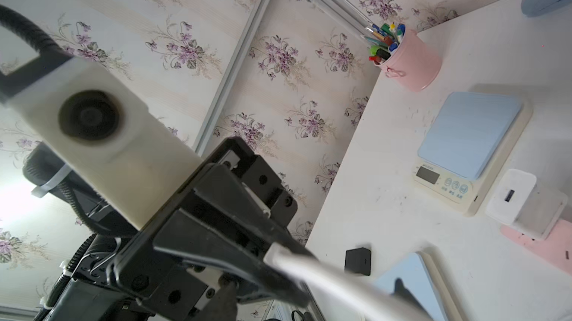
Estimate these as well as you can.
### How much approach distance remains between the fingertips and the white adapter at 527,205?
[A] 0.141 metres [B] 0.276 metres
[A] 0.141 metres

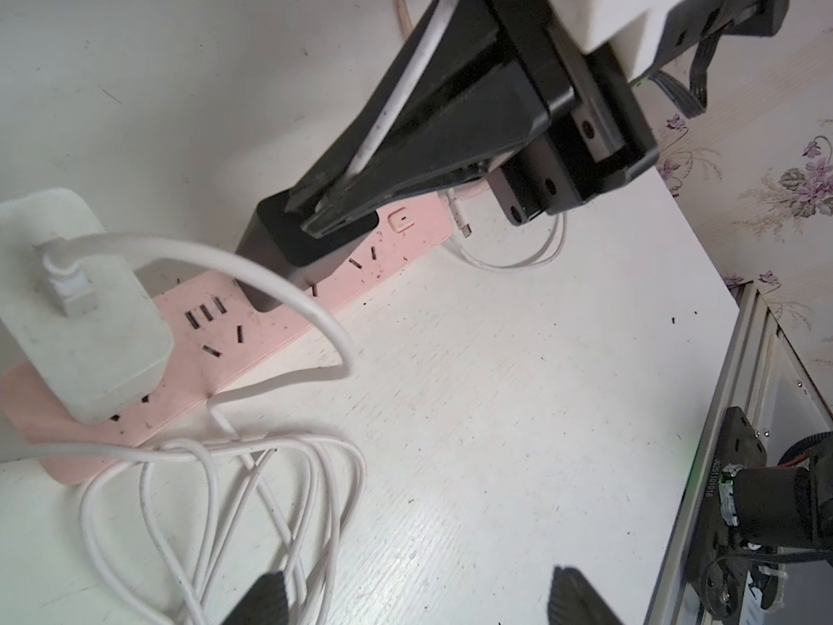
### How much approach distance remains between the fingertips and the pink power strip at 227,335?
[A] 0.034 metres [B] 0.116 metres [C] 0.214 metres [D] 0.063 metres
[B] 0.116 metres

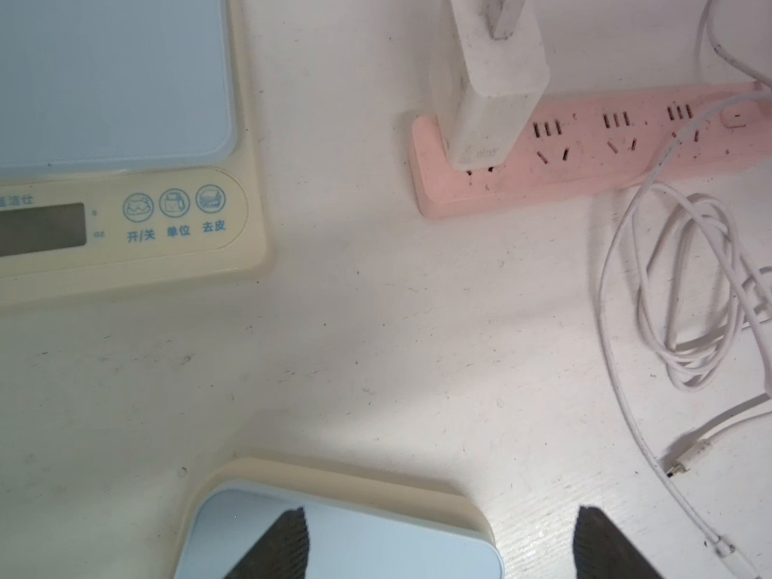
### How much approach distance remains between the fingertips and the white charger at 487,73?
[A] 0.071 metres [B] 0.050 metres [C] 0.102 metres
[C] 0.102 metres

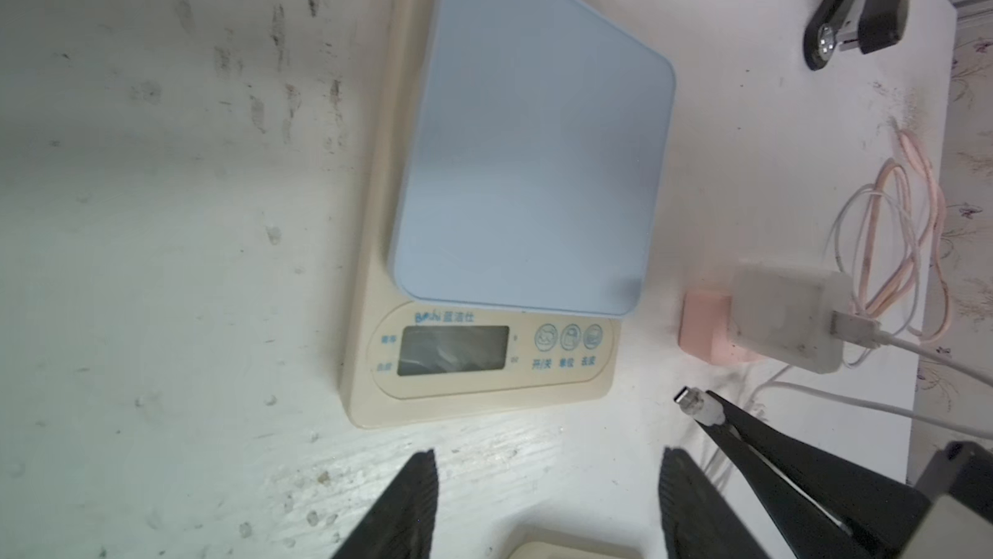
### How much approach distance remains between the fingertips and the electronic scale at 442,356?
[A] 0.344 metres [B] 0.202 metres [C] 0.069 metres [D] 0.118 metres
[C] 0.069 metres

